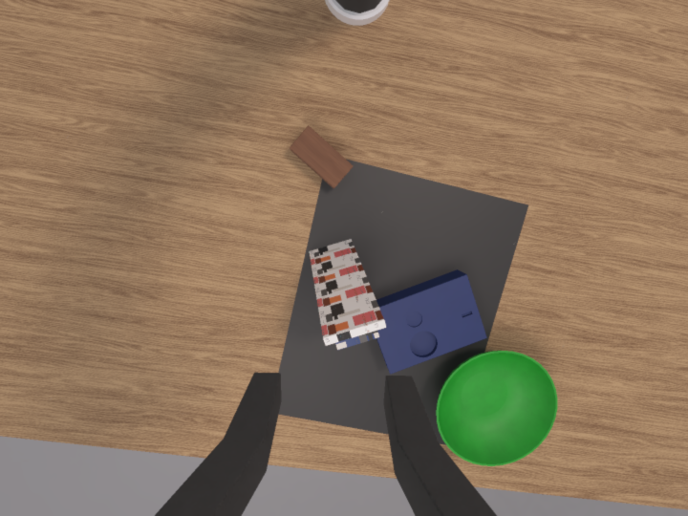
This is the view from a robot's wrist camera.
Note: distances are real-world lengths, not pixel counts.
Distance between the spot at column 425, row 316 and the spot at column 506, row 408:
0.22 m
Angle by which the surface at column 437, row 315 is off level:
0°
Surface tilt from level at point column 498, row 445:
51°
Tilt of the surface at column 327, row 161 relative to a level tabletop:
0°
